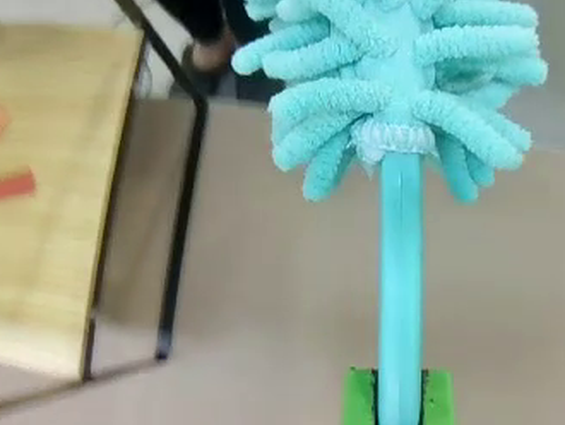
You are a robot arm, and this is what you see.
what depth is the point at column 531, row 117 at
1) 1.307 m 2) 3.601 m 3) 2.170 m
1) 1.307 m

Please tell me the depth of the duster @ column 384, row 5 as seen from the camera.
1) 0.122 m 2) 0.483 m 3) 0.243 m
1) 0.122 m

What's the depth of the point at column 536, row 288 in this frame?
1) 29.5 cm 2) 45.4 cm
2) 45.4 cm

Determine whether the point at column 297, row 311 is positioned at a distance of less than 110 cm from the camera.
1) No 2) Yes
2) Yes

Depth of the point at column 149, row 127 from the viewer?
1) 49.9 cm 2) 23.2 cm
1) 49.9 cm

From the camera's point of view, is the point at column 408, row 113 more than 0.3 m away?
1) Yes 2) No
2) No

